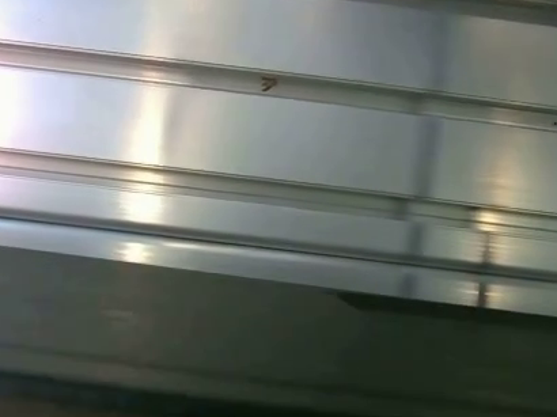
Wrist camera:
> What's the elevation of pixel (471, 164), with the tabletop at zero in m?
0.000 m
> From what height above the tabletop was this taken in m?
0.208 m
